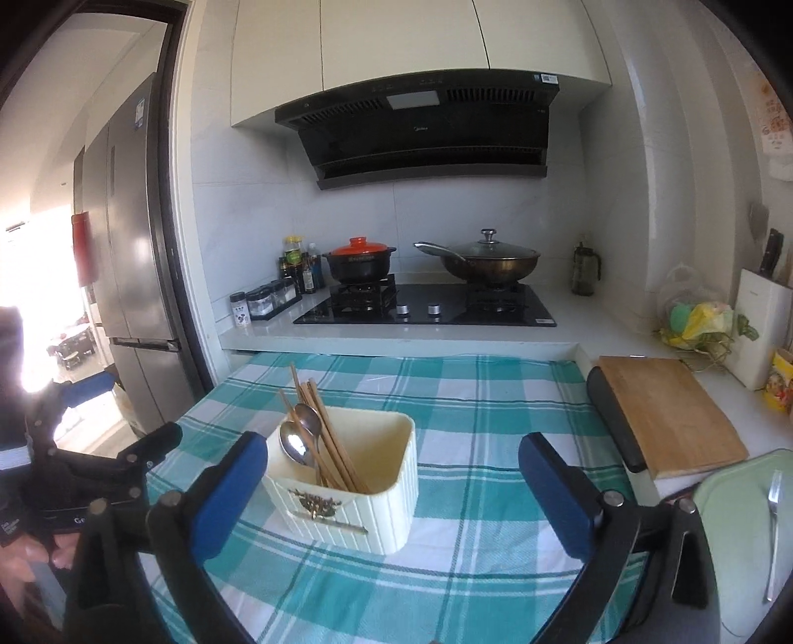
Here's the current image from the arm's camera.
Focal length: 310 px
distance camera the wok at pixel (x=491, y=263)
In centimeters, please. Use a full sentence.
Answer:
Measured from the camera, the wok at pixel (x=491, y=263) is 77 cm away.
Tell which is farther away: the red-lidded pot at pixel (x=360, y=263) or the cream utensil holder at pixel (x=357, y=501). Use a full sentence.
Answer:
In terms of distance to the camera, between the red-lidded pot at pixel (x=360, y=263) and the cream utensil holder at pixel (x=357, y=501) the larger belongs to the red-lidded pot.
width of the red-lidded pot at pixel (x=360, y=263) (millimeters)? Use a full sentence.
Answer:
The physical width of the red-lidded pot at pixel (x=360, y=263) comes out to 202 mm.
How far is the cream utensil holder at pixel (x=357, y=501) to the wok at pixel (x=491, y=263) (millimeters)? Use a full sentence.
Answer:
The distance from the cream utensil holder at pixel (x=357, y=501) to the wok at pixel (x=491, y=263) is 694 mm.
